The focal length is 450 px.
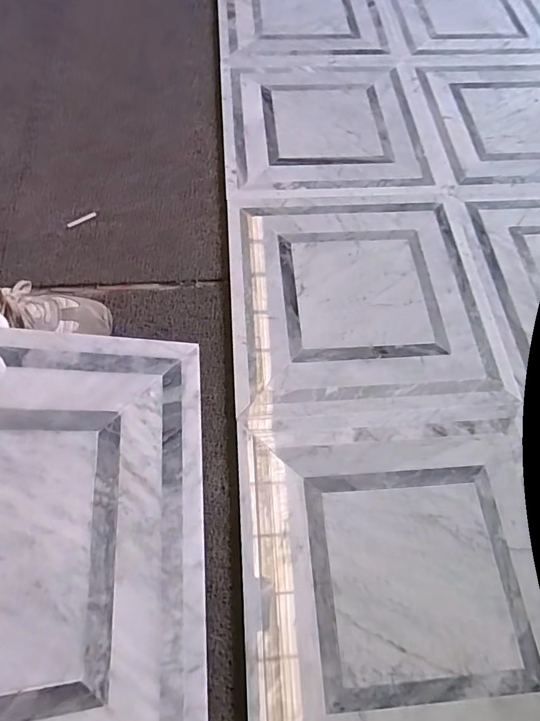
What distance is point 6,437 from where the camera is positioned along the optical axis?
1.300 ft

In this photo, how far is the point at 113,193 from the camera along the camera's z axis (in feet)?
2.588

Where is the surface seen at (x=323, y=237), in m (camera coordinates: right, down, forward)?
(0.090, -0.206, 0.745)

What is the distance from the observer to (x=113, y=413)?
43.9 centimetres

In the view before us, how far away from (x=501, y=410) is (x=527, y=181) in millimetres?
476

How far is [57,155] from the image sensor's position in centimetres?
82.5

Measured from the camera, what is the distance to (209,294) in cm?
69.6

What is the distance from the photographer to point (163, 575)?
404 millimetres

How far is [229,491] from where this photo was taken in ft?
1.837

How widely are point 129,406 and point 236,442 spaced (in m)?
0.183

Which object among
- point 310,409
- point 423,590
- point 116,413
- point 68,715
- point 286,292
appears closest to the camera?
point 68,715

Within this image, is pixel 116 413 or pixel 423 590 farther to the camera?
pixel 423 590

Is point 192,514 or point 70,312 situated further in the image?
point 70,312

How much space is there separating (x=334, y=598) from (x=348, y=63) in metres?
1.034

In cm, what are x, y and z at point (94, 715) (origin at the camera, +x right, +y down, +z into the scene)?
(-13.8, 28.0, 35.2)

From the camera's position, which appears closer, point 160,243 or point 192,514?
point 192,514

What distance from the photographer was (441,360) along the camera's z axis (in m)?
0.650

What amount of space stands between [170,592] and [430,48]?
1.190m

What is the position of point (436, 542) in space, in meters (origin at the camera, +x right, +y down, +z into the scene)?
(0.200, 0.218, 0.536)

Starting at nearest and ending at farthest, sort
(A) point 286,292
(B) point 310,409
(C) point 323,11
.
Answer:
(B) point 310,409 → (A) point 286,292 → (C) point 323,11

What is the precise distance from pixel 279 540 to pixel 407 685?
0.195 meters

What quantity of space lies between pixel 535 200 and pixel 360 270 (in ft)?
1.237

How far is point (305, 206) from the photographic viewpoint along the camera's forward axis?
77.4 centimetres
